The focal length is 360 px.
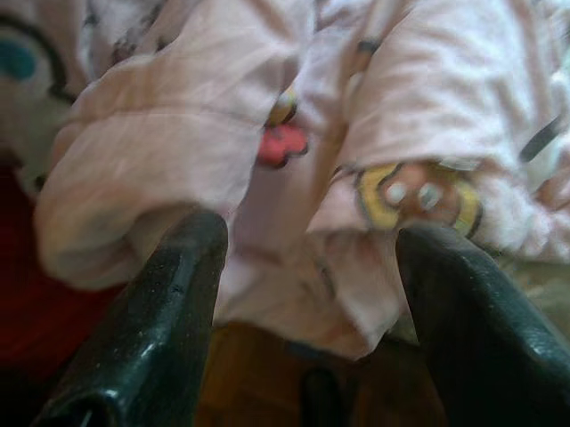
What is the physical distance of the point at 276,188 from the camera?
0.27 metres

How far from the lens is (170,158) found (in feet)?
0.55

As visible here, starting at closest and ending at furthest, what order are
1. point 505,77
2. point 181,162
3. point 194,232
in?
point 194,232, point 181,162, point 505,77

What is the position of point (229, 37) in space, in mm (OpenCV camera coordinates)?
(-25, -85, 173)

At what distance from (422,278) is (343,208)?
11.4 cm

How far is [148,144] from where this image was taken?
167 mm

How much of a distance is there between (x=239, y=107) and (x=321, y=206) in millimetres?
74

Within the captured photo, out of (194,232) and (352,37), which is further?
(352,37)

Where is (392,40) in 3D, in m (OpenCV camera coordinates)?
(0.073, -0.114, 0.234)

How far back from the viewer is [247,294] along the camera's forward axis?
0.984ft

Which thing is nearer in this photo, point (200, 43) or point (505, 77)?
point (200, 43)

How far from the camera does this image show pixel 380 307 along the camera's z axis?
0.772ft

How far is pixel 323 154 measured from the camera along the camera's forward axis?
26.9 cm

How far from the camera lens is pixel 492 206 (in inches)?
8.18

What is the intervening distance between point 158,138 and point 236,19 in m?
0.07

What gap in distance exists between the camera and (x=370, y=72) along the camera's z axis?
0.24 metres

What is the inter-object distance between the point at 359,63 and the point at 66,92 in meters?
0.22

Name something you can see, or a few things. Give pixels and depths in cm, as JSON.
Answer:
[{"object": "blanket", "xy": [266, 160], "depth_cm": 26.8}]
